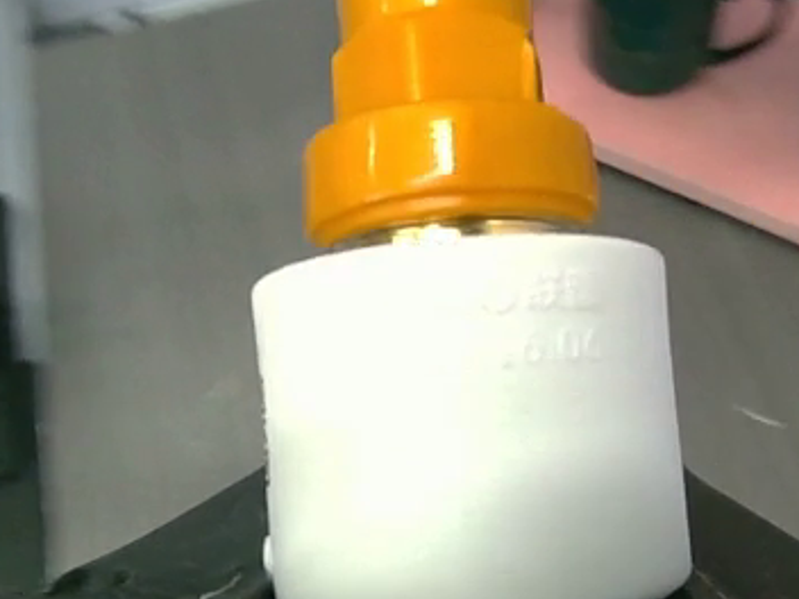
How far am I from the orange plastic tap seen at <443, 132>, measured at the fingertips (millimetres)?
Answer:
About 79 millimetres straight-line.
